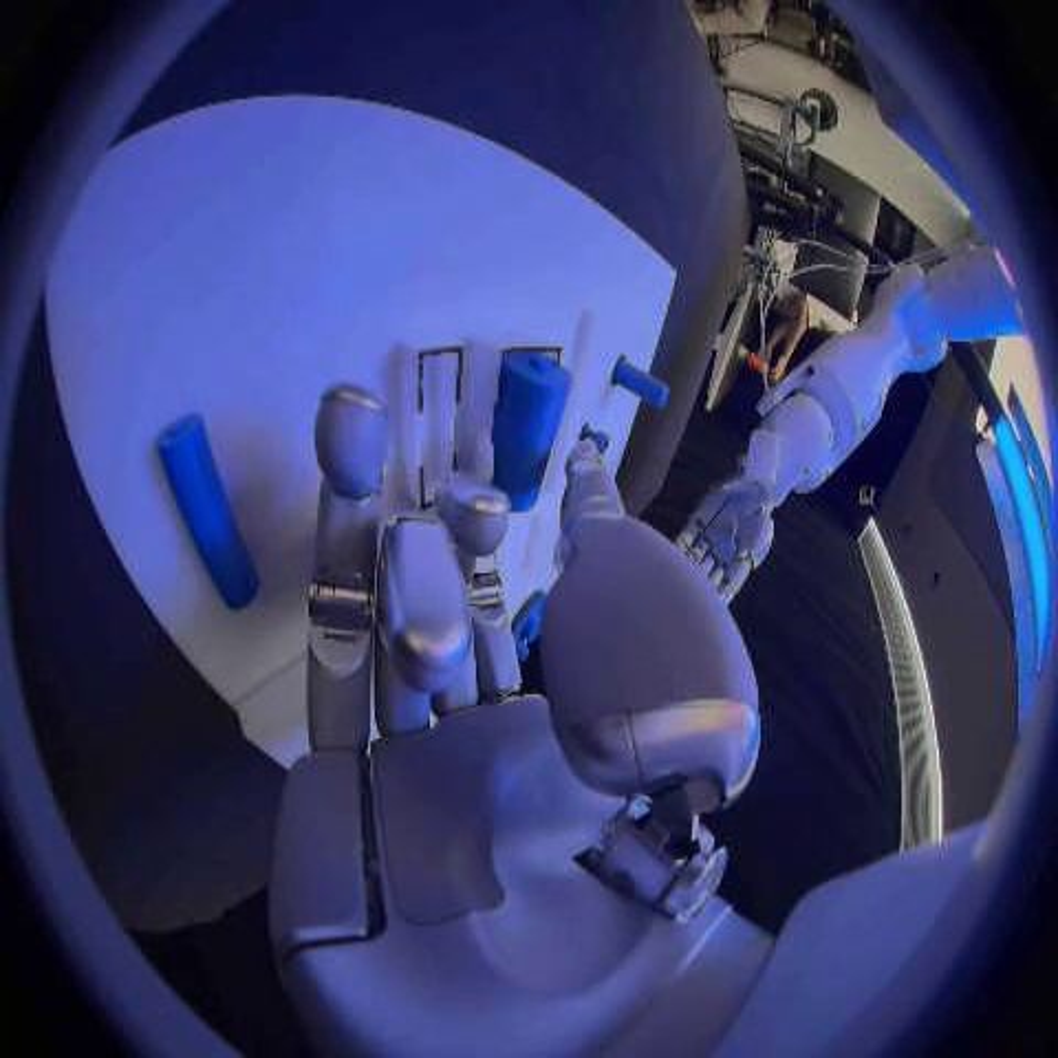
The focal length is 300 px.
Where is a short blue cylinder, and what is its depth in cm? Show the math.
Location: (527, 426)
Opposite edges: (494, 426), (555, 437)
Apparent size = √((555 - 494)² + (437 - 426)²) = 62 px
Real size ≈ 2.7 cm
Depth = focal length × real size / apparent size = 300 × 2.7 / 62 = 13.1 cm
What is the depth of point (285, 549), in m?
0.092
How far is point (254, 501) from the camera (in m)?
0.076
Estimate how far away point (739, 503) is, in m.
0.314
